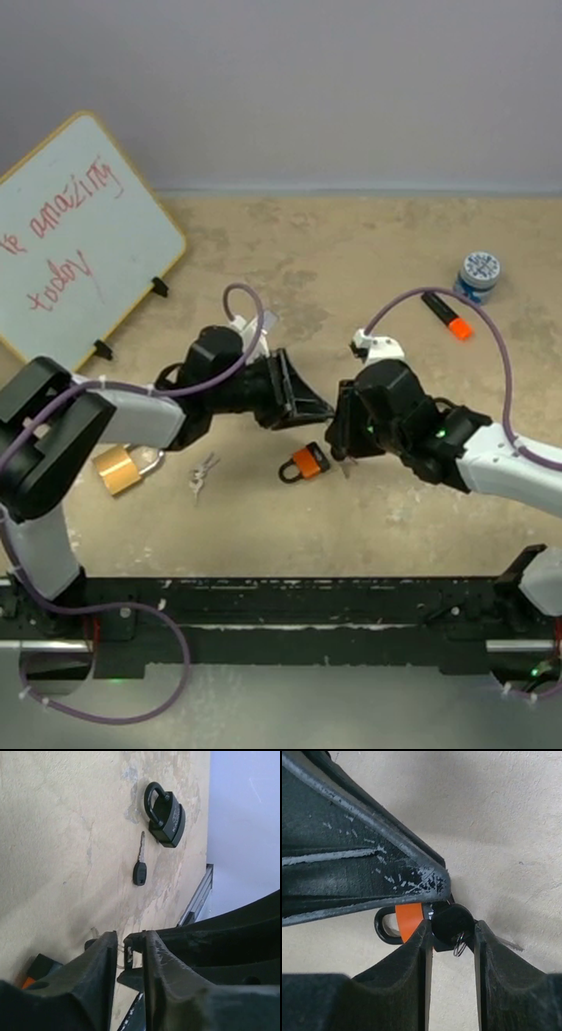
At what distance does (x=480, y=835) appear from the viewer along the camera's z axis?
19.1 centimetres

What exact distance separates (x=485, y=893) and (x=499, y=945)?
9.6cm

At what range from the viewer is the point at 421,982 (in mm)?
90

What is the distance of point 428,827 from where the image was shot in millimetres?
208

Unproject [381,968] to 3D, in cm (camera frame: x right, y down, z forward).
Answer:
(-1.2, 2.3, 8.5)

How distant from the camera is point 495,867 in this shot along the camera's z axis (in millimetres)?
189

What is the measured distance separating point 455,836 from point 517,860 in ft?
0.16

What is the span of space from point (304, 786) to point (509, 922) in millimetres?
147

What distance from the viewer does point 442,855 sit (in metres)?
0.20

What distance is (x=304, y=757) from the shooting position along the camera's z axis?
10.3 centimetres

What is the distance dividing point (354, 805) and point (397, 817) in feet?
0.38

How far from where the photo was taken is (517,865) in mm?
182

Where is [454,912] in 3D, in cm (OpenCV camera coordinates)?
(1.7, 1.2, 14.2)

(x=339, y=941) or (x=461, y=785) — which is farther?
(x=339, y=941)

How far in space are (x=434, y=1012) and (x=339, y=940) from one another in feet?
0.35

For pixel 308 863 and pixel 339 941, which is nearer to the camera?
pixel 308 863

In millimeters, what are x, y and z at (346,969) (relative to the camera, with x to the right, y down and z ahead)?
(-70, 73, 264)

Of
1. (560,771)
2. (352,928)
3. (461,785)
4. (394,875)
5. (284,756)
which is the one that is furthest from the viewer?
(352,928)

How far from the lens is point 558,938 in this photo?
0.18 meters

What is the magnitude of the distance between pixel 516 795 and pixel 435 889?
101 mm

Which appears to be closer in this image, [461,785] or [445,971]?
[461,785]

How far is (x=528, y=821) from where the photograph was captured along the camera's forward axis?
0.17 meters

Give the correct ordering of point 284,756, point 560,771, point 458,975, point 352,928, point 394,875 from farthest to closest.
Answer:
point 352,928 → point 458,975 → point 560,771 → point 394,875 → point 284,756
